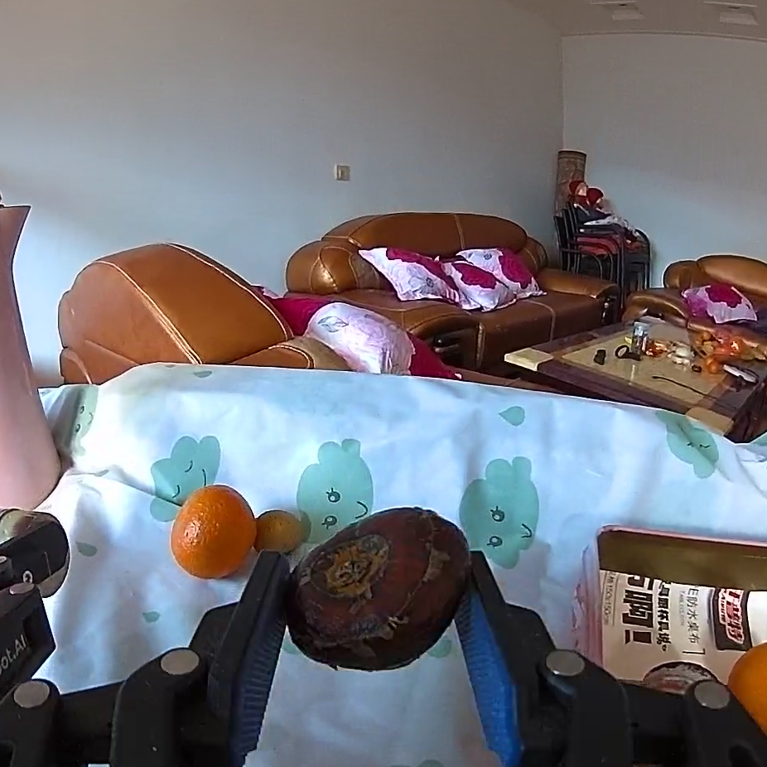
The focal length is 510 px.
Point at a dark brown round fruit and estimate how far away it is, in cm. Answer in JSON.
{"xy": [378, 601], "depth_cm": 9.6}
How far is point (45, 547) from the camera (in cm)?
14.9
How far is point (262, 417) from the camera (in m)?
0.30
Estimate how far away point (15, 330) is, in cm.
27.5
